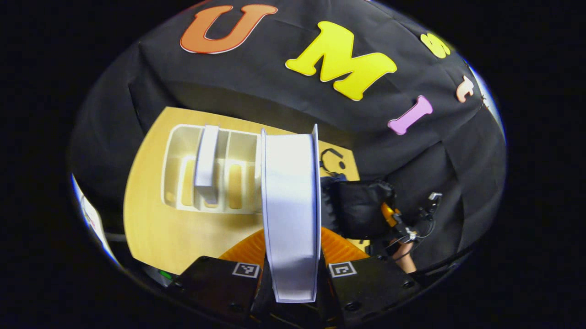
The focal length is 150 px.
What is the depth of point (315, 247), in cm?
9.3
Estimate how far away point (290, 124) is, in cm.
64.9
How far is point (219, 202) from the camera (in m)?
0.414
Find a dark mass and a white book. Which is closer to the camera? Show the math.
Dark mass: pixel (357, 208), depth ≈ 47.4 cm
White book: pixel (291, 214), depth ≈ 9.8 cm
Depths: 9.8 < 47.4
Closer to the camera: white book
